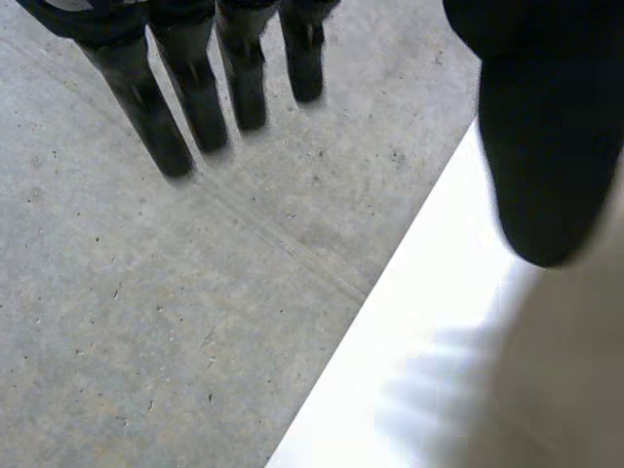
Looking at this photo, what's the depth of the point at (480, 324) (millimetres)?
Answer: 259
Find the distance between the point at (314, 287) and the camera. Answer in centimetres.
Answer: 51
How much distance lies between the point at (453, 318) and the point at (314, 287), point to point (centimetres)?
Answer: 24
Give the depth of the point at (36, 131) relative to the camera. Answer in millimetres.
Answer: 455
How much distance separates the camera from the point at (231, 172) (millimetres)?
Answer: 510
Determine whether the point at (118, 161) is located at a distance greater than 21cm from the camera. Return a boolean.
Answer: true
